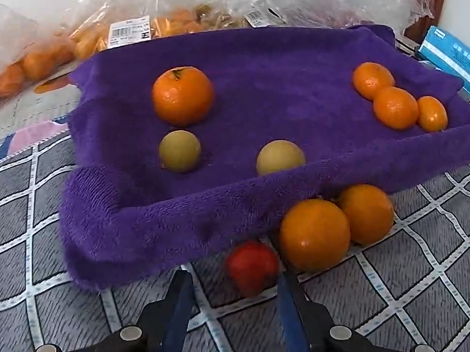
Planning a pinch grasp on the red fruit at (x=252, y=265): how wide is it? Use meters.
I'd say 0.021 m.
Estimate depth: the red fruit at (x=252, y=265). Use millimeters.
The depth is 116 mm.
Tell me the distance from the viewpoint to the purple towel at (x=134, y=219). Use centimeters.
The purple towel at (x=134, y=219) sits about 10.4 cm away.
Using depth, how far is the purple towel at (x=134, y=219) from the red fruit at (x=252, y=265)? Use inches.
2.0 in or so.
